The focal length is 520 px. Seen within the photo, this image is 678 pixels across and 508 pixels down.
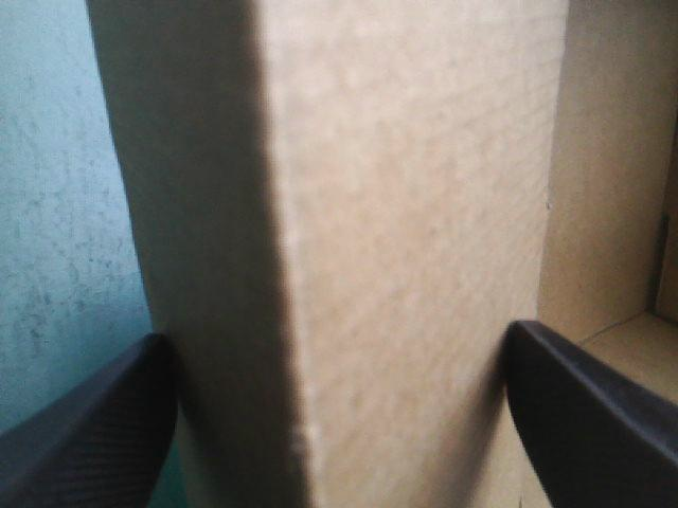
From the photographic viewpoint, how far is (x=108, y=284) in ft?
1.067

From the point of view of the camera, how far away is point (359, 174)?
0.066 metres

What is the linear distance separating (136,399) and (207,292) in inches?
1.25

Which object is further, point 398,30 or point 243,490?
point 243,490

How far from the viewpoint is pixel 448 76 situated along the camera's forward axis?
0.258 feet

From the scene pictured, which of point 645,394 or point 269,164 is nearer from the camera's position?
point 269,164

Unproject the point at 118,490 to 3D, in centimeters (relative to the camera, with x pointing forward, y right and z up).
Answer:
(9.2, -3.8, -4.6)

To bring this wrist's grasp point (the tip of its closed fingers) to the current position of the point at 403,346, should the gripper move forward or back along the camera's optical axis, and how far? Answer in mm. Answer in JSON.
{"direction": "back", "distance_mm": 40}

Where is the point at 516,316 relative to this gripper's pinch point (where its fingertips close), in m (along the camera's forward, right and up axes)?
(0.003, 0.041, 0.011)

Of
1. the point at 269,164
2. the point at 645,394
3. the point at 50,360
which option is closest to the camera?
the point at 269,164

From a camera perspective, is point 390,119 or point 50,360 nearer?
point 390,119

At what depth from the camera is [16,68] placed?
1.114ft

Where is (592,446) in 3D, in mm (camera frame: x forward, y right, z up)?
(85, 41, -35)

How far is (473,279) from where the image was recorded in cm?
9.8

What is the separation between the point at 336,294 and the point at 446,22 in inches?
1.66

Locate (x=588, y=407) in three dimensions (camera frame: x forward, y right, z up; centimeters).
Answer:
(8.6, 4.1, -2.9)

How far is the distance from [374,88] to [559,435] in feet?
0.238

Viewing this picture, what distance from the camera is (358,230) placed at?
0.067 meters

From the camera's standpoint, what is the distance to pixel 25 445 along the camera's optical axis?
0.250ft

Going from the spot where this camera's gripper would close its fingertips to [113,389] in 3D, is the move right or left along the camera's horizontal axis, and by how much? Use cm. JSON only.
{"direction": "left", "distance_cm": 4.0}

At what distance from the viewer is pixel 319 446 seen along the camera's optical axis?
0.069 m

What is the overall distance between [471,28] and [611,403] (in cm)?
6.2

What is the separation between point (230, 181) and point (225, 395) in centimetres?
4.0

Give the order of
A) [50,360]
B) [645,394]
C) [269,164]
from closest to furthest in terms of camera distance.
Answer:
[269,164], [645,394], [50,360]

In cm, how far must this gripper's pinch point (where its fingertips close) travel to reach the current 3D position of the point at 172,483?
23.9

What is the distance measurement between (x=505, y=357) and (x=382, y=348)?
0.056m

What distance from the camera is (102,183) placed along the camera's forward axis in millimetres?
343
